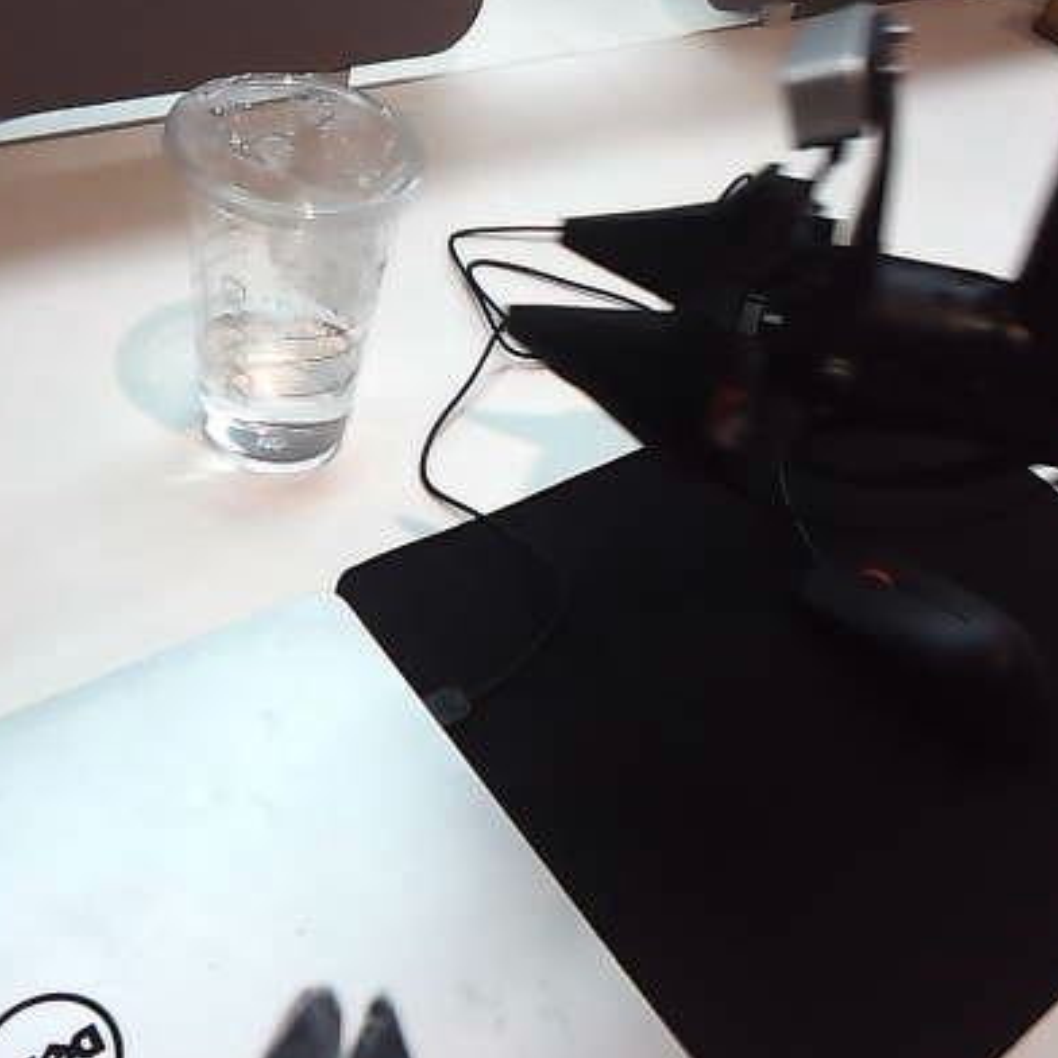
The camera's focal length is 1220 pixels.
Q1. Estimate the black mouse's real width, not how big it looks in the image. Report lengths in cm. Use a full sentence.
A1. The width of the black mouse is 6 centimetres.

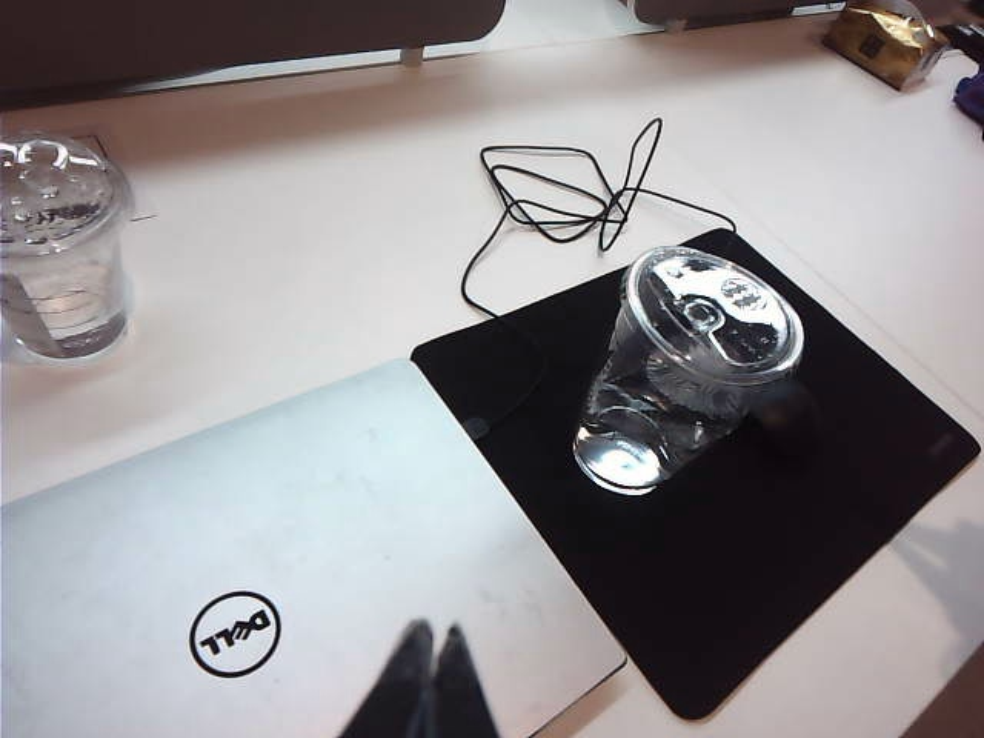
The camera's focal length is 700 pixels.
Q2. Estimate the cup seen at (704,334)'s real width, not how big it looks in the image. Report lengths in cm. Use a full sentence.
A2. The width of the cup seen at (704,334) is 8 centimetres.

